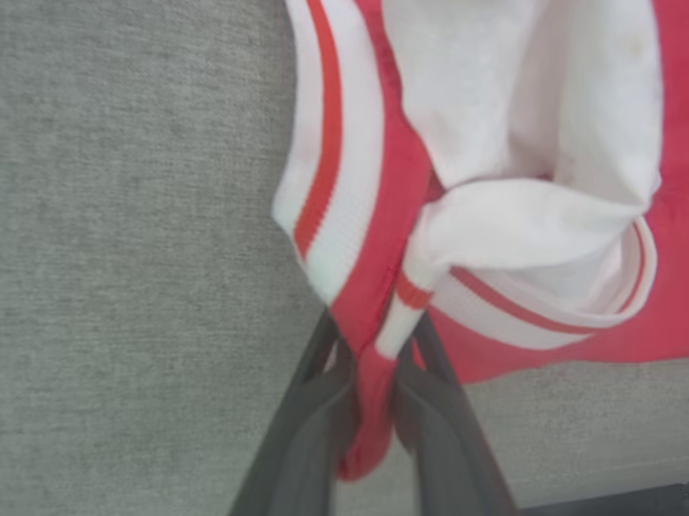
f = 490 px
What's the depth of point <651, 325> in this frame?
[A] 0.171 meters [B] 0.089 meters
[A]
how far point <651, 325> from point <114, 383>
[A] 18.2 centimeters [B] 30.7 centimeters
[A]
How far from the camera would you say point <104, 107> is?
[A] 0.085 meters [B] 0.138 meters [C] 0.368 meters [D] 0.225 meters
[B]
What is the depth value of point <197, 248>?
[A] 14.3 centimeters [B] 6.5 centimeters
[A]
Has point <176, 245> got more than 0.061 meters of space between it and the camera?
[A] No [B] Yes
[B]
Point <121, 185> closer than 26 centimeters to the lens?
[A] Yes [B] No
[A]
